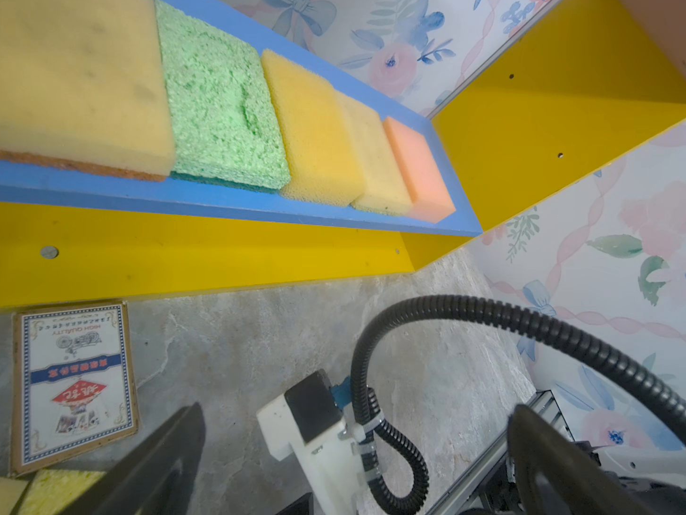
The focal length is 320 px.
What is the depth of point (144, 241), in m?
0.28
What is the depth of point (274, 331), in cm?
33.3
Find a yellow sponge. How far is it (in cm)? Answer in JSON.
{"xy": [326, 180], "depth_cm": 22.5}
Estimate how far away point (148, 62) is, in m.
0.17
